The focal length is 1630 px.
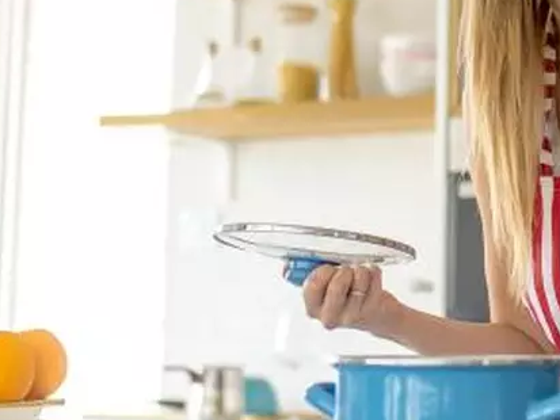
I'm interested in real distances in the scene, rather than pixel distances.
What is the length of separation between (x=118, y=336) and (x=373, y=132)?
1126mm

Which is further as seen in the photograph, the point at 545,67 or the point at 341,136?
the point at 341,136

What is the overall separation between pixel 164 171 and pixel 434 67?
3.91ft

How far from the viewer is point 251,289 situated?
167 inches

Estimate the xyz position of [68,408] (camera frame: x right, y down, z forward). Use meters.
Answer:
(-0.58, 0.54, 4.54)

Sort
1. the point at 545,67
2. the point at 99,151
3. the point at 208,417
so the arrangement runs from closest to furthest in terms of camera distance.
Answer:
the point at 545,67 < the point at 208,417 < the point at 99,151

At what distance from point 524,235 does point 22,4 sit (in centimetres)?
357

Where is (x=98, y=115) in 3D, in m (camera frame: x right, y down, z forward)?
(-0.54, -0.28, 4.94)

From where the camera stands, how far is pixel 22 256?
500cm

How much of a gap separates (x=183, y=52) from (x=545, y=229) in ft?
9.24

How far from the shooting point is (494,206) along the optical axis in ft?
5.79

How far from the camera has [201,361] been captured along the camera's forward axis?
431 centimetres

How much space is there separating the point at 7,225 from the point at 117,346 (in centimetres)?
53

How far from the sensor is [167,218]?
436 cm

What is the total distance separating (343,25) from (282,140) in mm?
417

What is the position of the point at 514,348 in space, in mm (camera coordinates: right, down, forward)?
(258, 153, 1785)

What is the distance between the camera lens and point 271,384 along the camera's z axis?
4.08 metres

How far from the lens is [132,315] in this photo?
4788 millimetres

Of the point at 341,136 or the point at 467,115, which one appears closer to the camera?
the point at 467,115

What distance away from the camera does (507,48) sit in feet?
5.58

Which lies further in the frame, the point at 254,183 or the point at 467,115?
the point at 254,183

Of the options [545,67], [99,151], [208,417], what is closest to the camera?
[545,67]

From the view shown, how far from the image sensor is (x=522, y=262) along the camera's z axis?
175 cm
